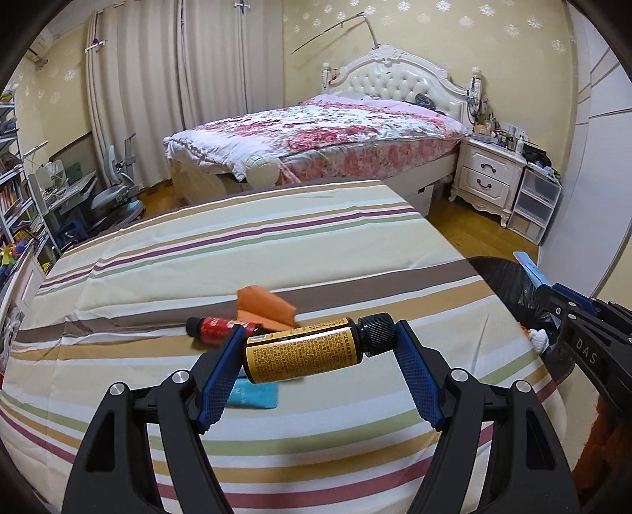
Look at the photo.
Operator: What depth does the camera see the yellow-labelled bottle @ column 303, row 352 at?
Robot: The z-distance from the camera to the yellow-labelled bottle @ column 303, row 352 is 0.100 m.
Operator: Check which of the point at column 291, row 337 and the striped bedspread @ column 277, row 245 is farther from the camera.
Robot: In this photo, of the point at column 291, row 337 and the striped bedspread @ column 277, row 245, the more distant one is the striped bedspread @ column 277, row 245.
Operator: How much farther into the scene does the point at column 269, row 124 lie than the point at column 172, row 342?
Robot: The difference in camera distance, the point at column 269, row 124 minus the point at column 172, row 342, is 0.875 m.
